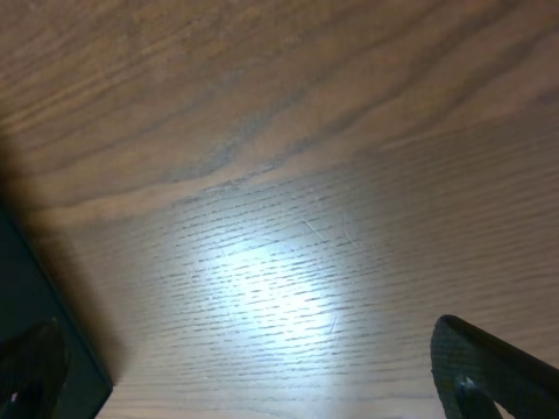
Operator: Where along the depth axis is the spot at [349, 377], counting from the camera?
Robot: approximately 25.5 cm
Operator: I'd like the distance from the camera to the spot at [223, 289].
Robot: approximately 24.7 cm
Operator: What's the distance to the spot at [217, 121] from the camera position?
Robot: approximately 20.5 cm
Operator: Looking from the camera, how much further away is the spot at [65, 130] than the spot at [469, 52]?
Robot: approximately 4.8 cm
Operator: What's the camera's distance to the spot at [384, 172]?
Robot: approximately 20.1 cm
